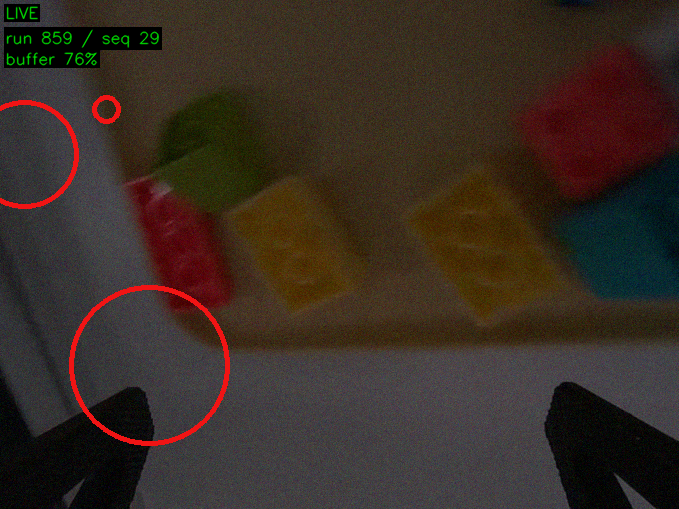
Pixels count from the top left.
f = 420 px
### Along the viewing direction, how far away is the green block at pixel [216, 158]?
15.1 centimeters

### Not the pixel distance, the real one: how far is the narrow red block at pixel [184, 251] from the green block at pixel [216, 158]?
6.3 centimeters

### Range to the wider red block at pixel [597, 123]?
11.7 centimeters

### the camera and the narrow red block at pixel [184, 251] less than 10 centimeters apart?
nope

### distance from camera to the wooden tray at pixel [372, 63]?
15.0 centimeters

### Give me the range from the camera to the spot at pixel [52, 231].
23.0 centimeters

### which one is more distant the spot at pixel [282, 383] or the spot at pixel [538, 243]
the spot at pixel [282, 383]

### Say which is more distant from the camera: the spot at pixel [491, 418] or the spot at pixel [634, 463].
the spot at pixel [491, 418]

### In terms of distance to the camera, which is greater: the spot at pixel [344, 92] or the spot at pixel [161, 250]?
the spot at pixel [161, 250]

